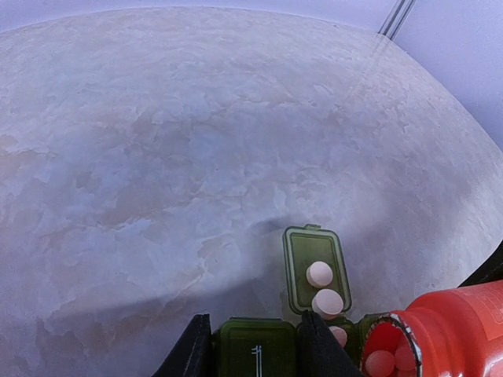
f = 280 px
L/R of the orange bottle w.r.t. gripper: right
